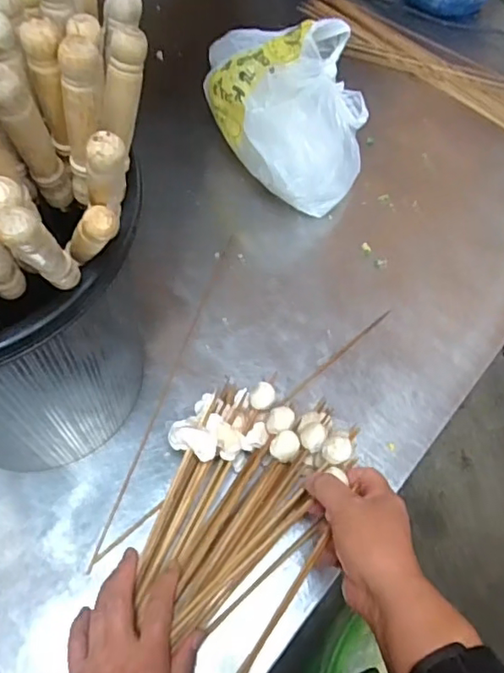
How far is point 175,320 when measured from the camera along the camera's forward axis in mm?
626

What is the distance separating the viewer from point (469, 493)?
1376mm

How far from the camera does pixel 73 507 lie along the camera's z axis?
0.523 metres

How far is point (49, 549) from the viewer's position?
0.507 metres

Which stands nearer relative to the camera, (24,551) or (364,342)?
(24,551)

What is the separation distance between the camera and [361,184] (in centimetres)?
74.6

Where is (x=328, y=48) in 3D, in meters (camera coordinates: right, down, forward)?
(0.092, -0.346, 0.692)

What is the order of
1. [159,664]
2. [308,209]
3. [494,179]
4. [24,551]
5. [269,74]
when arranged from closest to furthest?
1. [159,664]
2. [24,551]
3. [269,74]
4. [308,209]
5. [494,179]

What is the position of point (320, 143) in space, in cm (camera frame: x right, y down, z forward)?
(7.7, -21.9, 65.4)

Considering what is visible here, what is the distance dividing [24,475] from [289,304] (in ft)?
1.064

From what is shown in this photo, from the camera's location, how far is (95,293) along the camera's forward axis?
1.067 feet

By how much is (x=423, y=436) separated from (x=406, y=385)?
55 millimetres

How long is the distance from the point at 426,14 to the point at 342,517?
0.891 m

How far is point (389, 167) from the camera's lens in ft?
2.517

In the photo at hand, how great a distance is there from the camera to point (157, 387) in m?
0.586

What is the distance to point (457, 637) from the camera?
346mm

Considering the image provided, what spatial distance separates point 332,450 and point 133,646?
0.688ft

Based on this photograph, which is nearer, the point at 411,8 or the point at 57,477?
the point at 57,477

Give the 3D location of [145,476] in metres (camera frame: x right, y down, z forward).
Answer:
(-0.101, 0.132, 0.544)

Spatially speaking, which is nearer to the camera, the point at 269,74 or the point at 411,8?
the point at 269,74

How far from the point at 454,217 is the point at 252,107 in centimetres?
29.6

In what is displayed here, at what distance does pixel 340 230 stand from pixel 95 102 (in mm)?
485

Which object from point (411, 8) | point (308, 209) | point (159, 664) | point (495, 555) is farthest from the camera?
point (495, 555)
